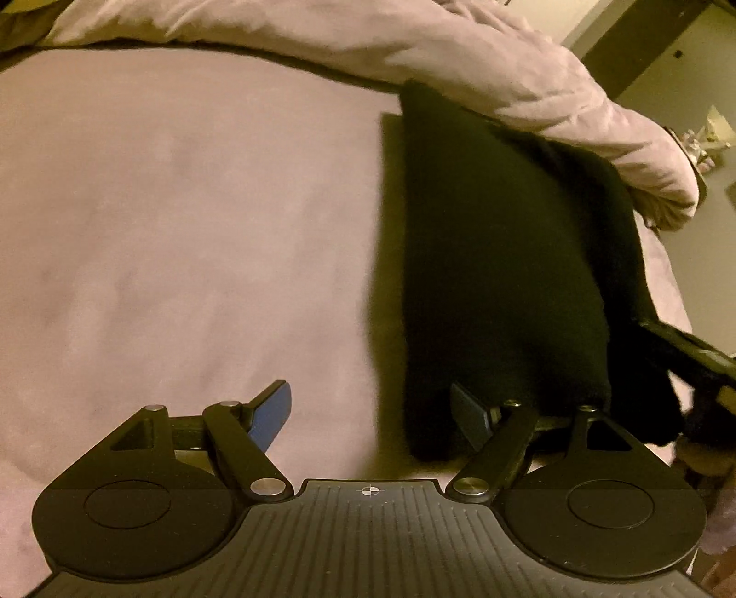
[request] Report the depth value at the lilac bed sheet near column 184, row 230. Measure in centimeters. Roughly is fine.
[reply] 20 cm
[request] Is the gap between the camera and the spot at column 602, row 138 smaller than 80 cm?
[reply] Yes
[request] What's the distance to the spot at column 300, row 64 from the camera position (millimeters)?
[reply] 335 mm
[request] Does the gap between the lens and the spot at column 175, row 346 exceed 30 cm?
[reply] No
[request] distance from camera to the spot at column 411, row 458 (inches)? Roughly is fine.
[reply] 8 in
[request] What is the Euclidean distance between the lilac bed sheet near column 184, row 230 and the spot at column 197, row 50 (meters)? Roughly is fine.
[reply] 0.28 m
